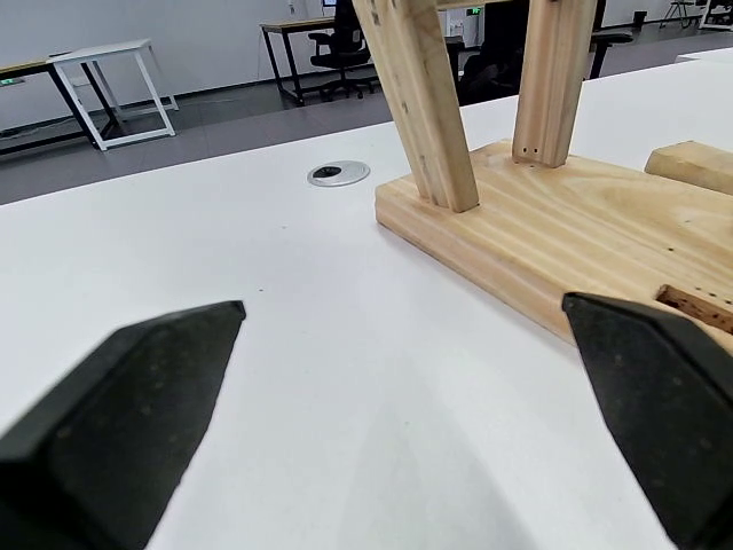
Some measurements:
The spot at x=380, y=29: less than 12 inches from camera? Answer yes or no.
Yes

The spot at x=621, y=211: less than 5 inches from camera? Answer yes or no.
No

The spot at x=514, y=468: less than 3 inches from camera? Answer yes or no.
No

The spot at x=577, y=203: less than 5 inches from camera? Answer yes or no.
No

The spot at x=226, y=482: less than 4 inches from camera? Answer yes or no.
No

